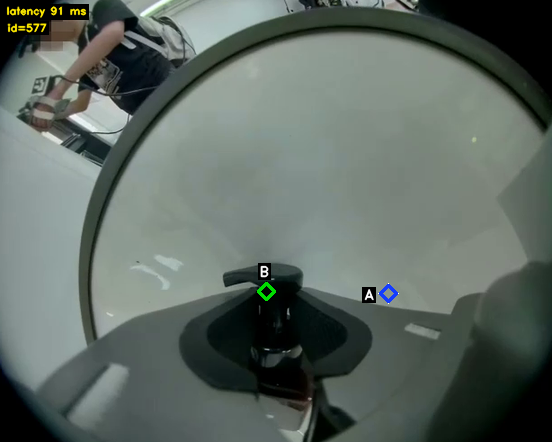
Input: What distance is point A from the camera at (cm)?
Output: Point A sits 10.1cm from the camera.
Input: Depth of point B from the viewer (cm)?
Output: The z-distance from the camera to point B is 9.6cm.
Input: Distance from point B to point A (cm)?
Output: Going straight from point A to point B covers 12.1cm.
